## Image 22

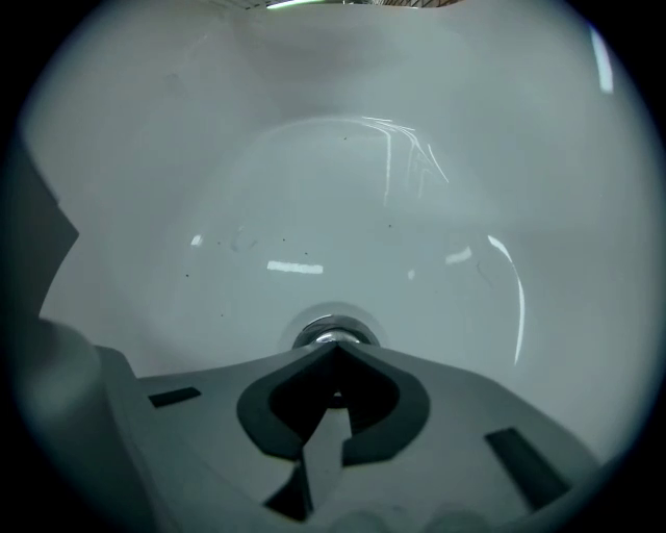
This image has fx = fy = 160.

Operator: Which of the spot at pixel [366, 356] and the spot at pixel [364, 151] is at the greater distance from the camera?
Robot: The spot at pixel [364, 151]
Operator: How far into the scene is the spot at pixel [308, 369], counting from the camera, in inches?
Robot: 2.9 inches
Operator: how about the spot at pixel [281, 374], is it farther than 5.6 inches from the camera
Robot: No
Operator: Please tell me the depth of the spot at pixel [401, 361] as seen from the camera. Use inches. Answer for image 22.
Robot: 2.9 inches
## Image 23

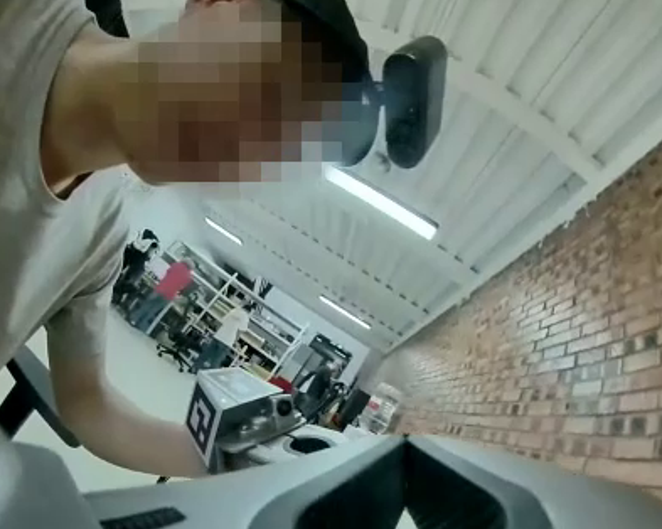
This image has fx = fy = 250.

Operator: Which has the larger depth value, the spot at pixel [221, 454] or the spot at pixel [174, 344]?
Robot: The spot at pixel [174, 344]
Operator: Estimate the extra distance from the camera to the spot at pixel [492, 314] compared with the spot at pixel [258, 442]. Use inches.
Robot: 50.1 inches
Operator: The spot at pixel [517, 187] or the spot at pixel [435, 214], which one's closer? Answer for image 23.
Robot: The spot at pixel [517, 187]
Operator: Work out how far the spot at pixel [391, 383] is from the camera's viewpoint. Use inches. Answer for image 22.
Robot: 2.3 inches
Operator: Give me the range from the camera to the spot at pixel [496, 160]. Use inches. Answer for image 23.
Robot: 66.6 inches
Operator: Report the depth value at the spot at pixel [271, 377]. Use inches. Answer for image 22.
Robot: 2.3 inches
